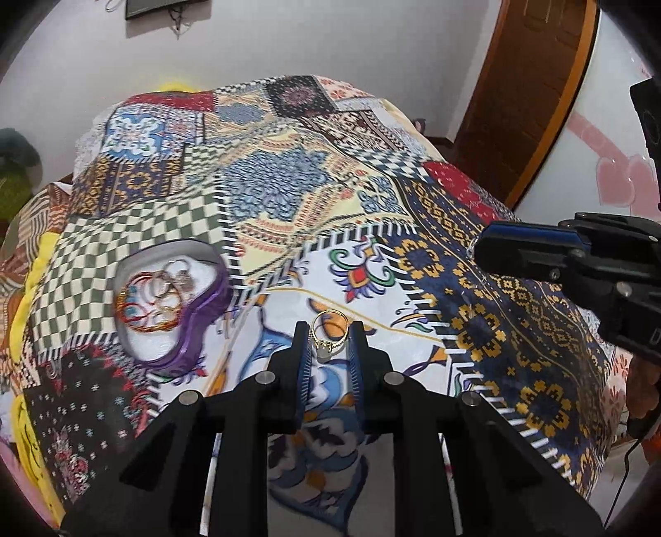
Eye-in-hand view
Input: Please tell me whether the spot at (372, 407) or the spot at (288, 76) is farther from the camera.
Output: the spot at (288, 76)
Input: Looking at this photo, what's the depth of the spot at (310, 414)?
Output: 108 millimetres
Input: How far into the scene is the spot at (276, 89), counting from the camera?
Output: 563 millimetres
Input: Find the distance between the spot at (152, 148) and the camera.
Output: 325 millimetres
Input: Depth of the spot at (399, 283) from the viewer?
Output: 170 millimetres
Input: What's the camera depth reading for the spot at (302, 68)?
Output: 1054 millimetres
